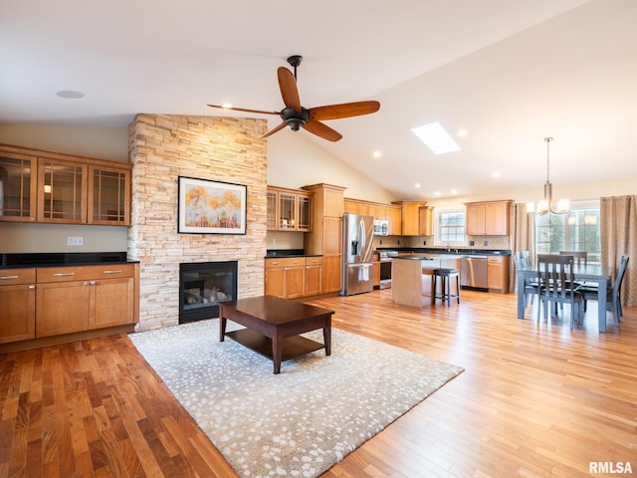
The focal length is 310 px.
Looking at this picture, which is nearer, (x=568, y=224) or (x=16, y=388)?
(x=16, y=388)

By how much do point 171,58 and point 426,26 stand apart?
234 centimetres

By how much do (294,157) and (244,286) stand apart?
10.5 ft

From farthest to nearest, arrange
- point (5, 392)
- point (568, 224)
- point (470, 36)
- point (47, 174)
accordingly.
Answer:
point (568, 224), point (47, 174), point (470, 36), point (5, 392)

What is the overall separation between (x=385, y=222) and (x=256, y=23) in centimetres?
688

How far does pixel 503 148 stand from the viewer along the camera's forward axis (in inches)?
235

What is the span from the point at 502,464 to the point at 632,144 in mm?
6170

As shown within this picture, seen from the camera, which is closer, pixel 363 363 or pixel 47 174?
pixel 363 363

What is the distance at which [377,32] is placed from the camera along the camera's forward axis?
2781mm

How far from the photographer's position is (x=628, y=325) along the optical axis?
4.63 meters

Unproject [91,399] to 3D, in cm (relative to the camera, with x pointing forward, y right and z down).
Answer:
(243, -179, 127)

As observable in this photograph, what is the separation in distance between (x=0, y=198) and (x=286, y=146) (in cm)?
468

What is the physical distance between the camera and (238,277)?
5.27m

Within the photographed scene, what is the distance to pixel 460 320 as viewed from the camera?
4.90 m

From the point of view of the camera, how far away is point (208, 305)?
498 cm

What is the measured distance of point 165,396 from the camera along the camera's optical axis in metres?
2.49

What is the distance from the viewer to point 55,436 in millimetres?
1969

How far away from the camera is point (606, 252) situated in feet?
21.1

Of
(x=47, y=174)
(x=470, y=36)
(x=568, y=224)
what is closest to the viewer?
(x=470, y=36)

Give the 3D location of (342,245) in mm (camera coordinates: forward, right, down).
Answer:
(7047, 556, 148)

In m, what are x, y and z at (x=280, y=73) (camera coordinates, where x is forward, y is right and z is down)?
(2.44, -0.30, -1.31)

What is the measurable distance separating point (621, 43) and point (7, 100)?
6.66 metres

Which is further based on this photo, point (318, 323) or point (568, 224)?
point (568, 224)
